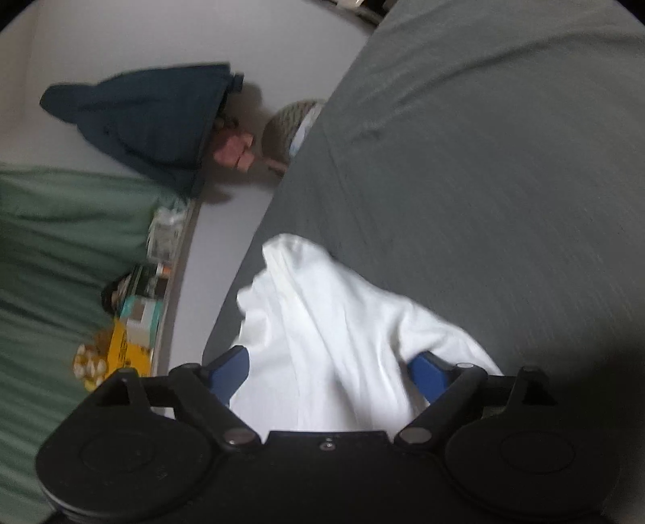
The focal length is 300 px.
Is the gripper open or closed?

The gripper is open, with its two fingers spread apart.

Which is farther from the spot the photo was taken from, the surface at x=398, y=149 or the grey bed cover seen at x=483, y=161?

The surface at x=398, y=149

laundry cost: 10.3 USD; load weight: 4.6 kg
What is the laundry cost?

The laundry cost is 10.3 USD.

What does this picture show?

It shows a gripper reaching toward a crumpled white cloth on a grey, bed-like surface, with a green curtain and various items on a shelf or ledge in the background.

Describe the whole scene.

A black gripper with blue pads is positioned over a crumpled white cloth lying on a large grey fabric surface that looks like a bed. The view is tilted, and at the left there is a green curtain, a shelf or ledge with assorted items, and a dark blue garment against a pale wall. A woven-looking basket and something pink are also visible near the wall.

